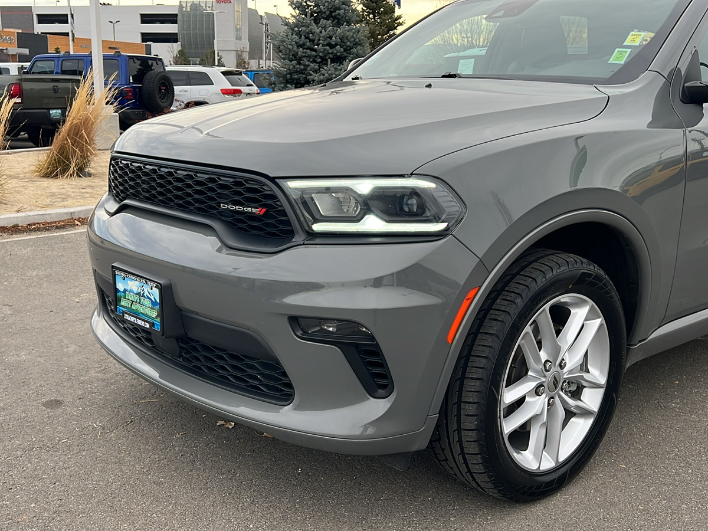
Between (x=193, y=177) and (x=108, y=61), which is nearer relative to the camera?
(x=193, y=177)

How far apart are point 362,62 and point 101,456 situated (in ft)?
7.95

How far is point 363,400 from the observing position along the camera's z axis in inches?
79.0

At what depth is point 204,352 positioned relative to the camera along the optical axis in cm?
228

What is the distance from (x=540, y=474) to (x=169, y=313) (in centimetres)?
127

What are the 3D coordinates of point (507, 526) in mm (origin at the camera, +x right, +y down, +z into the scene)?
(465, 792, 2240)

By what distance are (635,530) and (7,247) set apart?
4961mm

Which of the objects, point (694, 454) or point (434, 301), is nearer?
point (434, 301)

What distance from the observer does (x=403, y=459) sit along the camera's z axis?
84.2 inches

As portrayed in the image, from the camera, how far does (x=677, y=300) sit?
2708 mm

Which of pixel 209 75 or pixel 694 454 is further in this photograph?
pixel 209 75

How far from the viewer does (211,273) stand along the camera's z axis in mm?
2071

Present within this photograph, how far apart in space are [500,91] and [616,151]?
505mm

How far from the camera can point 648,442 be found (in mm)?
2778

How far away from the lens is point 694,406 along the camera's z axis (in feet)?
10.2

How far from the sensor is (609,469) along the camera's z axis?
8.48 ft

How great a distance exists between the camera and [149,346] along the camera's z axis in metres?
2.51

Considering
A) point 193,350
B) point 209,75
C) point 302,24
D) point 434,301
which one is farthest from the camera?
point 209,75

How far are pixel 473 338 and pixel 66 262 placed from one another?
3.96 metres

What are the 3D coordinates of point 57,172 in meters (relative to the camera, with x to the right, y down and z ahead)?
(-3.55, -1.11, 8.57)

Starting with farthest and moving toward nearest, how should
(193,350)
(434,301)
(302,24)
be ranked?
(302,24)
(193,350)
(434,301)

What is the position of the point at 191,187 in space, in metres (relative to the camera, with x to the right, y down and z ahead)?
(-0.51, -0.24, 2.27)

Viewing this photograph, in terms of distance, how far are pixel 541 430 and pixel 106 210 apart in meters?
1.72
